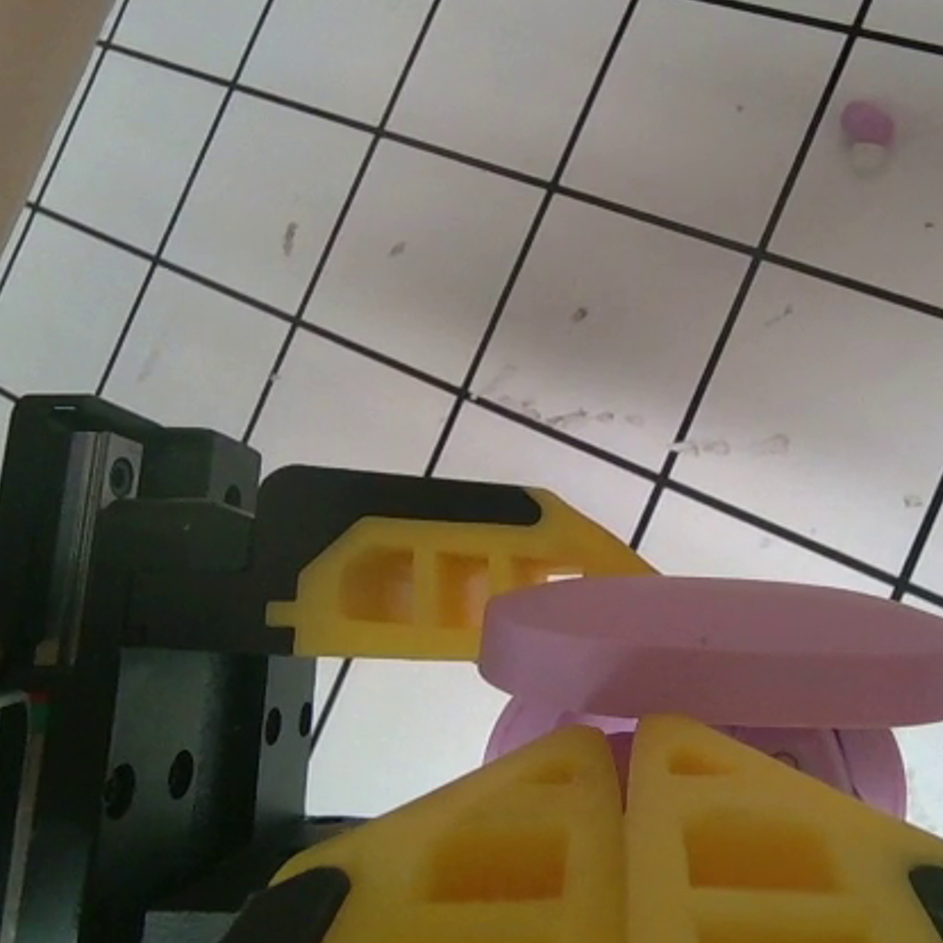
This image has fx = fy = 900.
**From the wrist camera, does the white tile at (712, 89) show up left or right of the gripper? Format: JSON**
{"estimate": "right"}

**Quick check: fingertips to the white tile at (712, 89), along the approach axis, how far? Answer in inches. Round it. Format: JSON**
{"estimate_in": 13}

